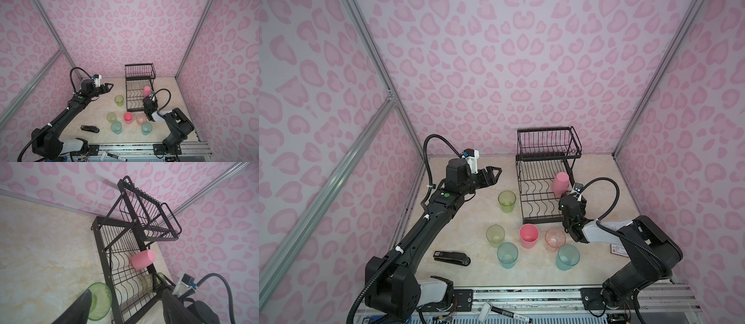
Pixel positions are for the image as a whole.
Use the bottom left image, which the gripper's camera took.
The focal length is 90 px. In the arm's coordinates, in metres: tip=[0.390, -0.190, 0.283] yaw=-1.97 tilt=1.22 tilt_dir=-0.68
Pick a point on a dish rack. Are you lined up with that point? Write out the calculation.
Dish rack: at (104, 260)
Going straight down, the gripper lands at: (68, 310)
Offset right in the image ≈ 0.064 m
Offset up in the image ≈ 0.147 m
Image right, in the arm's axes = (cos(yaw), sin(yaw)) = (cos(-1.97), sin(-1.97)) = (-0.389, -0.921)
Image up, in the arm's axes = (-sin(yaw), cos(yaw)) = (0.921, -0.389)
Move = offset right × image right + offset up × image up = 0.064 × (-0.389, -0.921) + 0.147 × (0.921, -0.389) = (0.110, -0.116) m
Goal = tip + move = (0.390, -0.190) + (0.110, -0.116) = (0.500, -0.306) m
Length of the move = √(0.110² + (-0.116)²) = 0.160 m
Lined up (within 0.02 m)? 0.160 ≥ 0.02, so no
